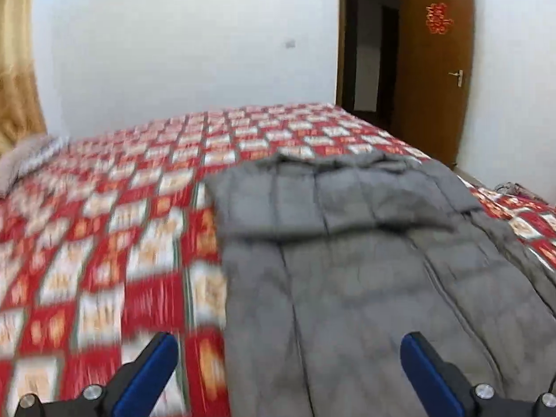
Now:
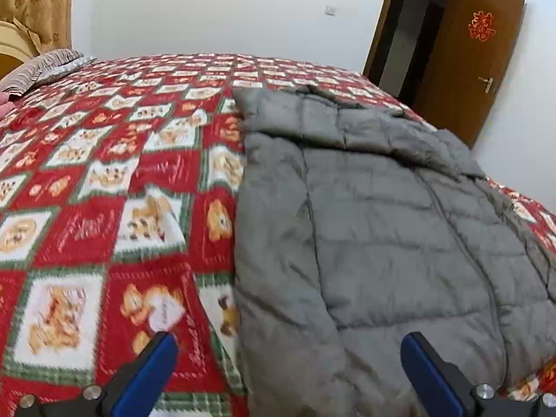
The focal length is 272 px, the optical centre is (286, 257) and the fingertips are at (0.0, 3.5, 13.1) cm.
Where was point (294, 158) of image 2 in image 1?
[275, 272]
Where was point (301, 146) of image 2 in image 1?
[281, 245]
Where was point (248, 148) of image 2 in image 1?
[226, 268]
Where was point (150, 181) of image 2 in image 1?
[139, 324]
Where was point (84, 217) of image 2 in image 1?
[88, 368]
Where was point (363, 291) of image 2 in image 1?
out of view
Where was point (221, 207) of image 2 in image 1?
[211, 354]
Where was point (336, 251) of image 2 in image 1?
[330, 387]
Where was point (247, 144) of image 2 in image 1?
[225, 260]
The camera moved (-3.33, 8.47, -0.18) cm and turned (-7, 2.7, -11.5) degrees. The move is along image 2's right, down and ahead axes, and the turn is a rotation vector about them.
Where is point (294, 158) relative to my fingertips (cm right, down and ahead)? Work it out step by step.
Match in image 1: (275, 272)
Lens distortion: small
With the camera's turn undone = (275, 272) rotated by (7, -2.7, 11.5) degrees = (263, 235)
Disparity in y = 235 - 158 = 77 px
Pixels from centre = 235 - 257 = -22 px
Depth = (focal length * move down - pixels from centre * move ahead) / disparity = (272 * 8.47 - (-22) * (-0.18)) / 77 = (2303.84 - 3.96) / 77 = 2299.88 / 77 = 29.9 cm
Right of the camera ≈ 0.9 cm
Down from the camera ≈ -11.4 cm
From the fingertips = (right, down, depth) - fingertips = (0.9, -11.4, 29.9) - (0.0, 3.5, 13.1) = (0.9, -14.9, 16.8) cm
Between the fingers? no
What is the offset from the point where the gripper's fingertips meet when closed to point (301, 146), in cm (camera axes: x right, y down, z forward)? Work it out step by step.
Match in image 1: (281, 245)
Lens distortion: too large to triangulate
Depth by eye ≈ 31.9 cm
Right of the camera ≈ 1.8 cm
Down from the camera ≈ -13.9 cm
From the fingertips = (right, down, depth) - fingertips = (1.8, -13.9, 31.9) - (0.0, 3.5, 13.1) = (1.8, -17.4, 18.8) cm
Between the fingers? no
